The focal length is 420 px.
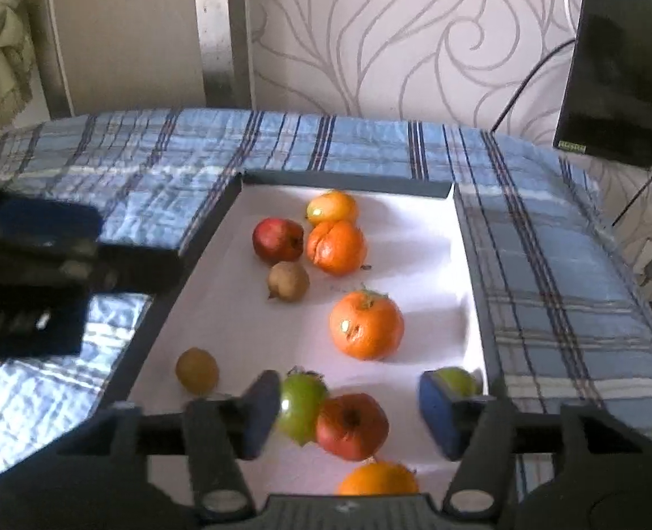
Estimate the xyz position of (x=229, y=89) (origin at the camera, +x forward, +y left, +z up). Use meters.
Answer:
(0.552, 0.139, 0.248)

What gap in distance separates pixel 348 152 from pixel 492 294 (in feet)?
0.753

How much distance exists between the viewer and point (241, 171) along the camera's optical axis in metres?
0.323

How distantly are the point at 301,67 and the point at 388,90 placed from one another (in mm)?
133

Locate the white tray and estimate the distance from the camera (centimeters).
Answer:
[469,292], 23.4 centimeters

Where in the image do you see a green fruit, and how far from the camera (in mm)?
(301, 402), 178 mm

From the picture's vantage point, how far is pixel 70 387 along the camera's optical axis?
0.689ft

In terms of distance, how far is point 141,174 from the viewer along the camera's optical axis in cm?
41.4

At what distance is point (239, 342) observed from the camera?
9.32 inches

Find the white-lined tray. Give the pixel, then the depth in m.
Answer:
(467, 247), 0.259 m

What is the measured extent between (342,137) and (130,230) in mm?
246

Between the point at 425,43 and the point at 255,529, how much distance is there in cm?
60.4

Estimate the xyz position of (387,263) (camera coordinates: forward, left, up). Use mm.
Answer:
(288, -42, 1)

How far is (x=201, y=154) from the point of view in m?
0.439

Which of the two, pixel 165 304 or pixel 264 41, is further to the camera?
pixel 264 41

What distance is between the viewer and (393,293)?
267 mm

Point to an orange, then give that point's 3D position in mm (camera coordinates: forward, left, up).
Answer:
(378, 479), at (144, -19, -81)

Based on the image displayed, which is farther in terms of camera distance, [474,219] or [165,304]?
[474,219]

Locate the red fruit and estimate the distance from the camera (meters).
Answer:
(351, 426), 0.157 meters

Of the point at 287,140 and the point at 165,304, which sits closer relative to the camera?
the point at 165,304

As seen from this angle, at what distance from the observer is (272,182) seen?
0.328 metres

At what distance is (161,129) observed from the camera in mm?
466
